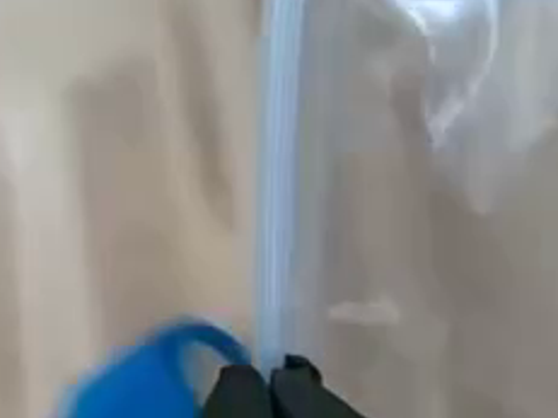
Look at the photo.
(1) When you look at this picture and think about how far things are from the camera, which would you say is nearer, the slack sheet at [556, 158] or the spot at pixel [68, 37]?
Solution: the slack sheet at [556, 158]
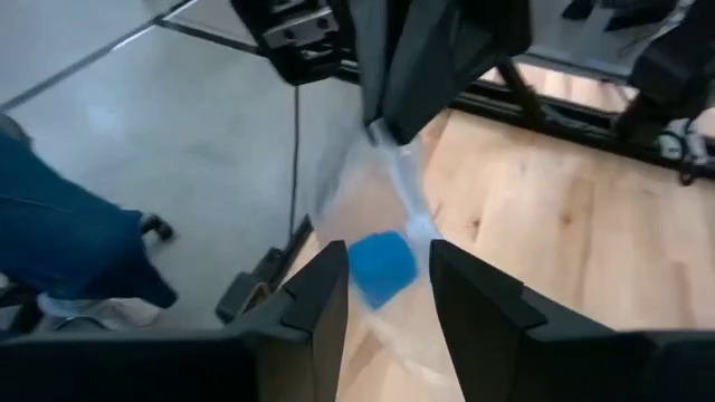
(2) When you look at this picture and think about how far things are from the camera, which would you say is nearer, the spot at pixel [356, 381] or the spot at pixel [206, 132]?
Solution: the spot at pixel [356, 381]
